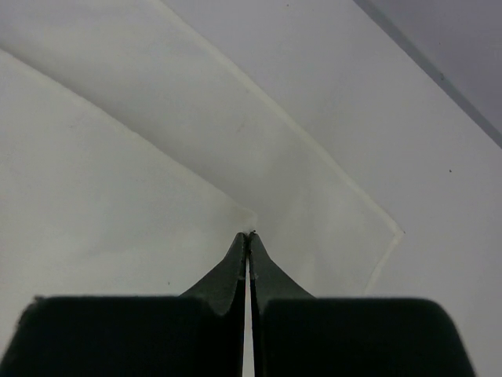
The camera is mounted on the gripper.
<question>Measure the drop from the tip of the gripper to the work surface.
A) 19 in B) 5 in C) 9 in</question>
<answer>B</answer>
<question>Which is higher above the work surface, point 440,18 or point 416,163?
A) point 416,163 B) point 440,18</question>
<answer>B</answer>
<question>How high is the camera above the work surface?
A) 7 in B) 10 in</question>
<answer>B</answer>
